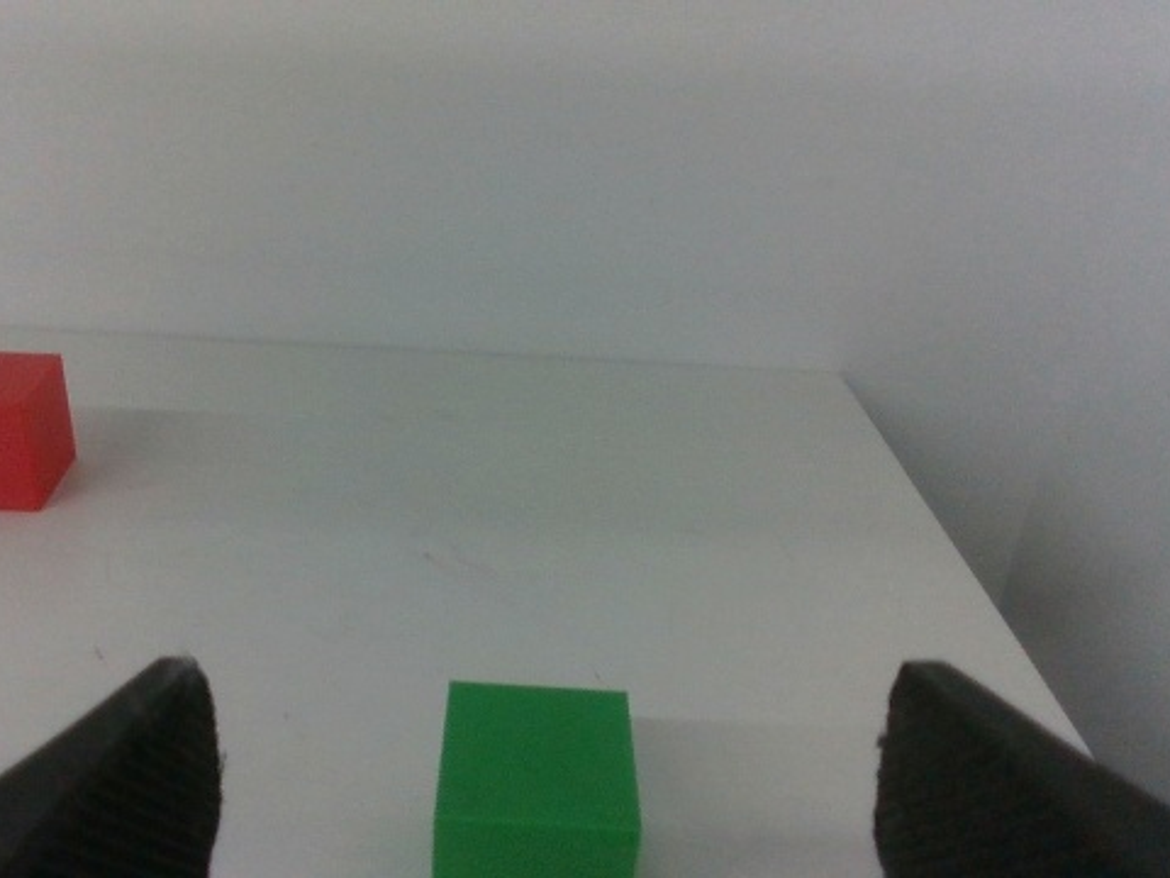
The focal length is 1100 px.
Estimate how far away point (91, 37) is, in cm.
56.6
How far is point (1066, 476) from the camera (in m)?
0.66
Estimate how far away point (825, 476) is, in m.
0.54
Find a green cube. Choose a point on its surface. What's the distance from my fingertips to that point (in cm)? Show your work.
Where the fingertips would meet: pixel (559, 730), depth ≈ 11.9 cm
Green cube: pixel (537, 779), depth ≈ 28.0 cm
Ahead = object depth − fingertip depth = 28.0 − 11.9 = 16.1 cm
Right of the fingertips ≈ 0.3 cm
Down from the fingertips ≈ 5.5 cm
Distance = √(ahead² + right² + down²) = √(16.1² + 0.3² + 5.5²) = 17.0 cm
